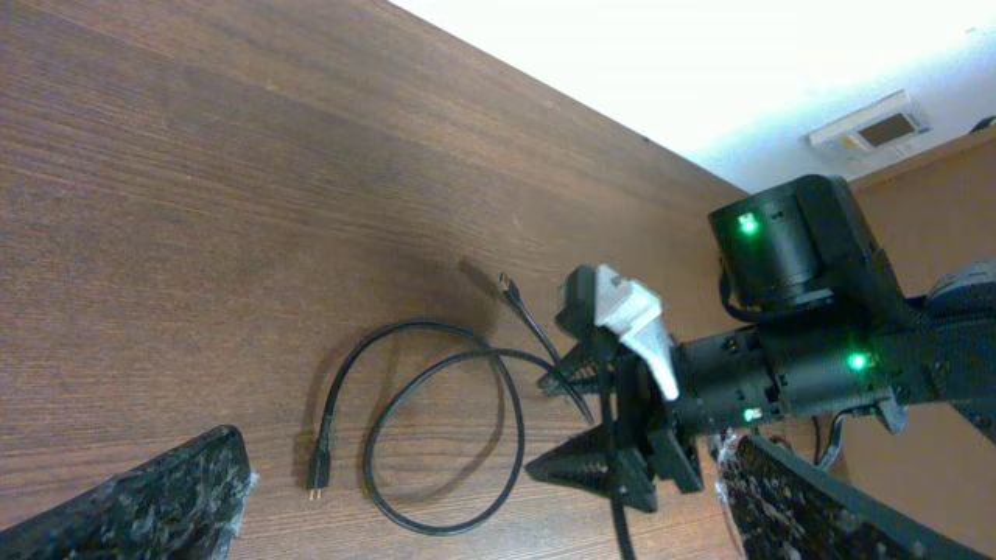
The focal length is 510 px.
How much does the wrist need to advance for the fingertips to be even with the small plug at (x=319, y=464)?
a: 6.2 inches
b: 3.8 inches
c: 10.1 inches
a

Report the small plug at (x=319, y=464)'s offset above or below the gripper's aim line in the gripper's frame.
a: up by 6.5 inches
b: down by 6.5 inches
b

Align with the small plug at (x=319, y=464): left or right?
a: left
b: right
a

